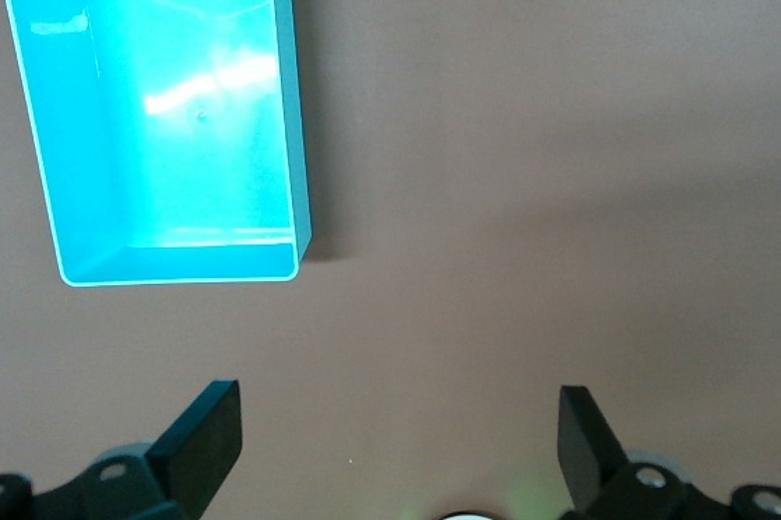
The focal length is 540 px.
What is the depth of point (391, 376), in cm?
66.6
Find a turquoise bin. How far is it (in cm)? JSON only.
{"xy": [155, 38], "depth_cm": 58.4}
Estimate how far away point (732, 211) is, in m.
0.617
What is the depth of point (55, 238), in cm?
52.8
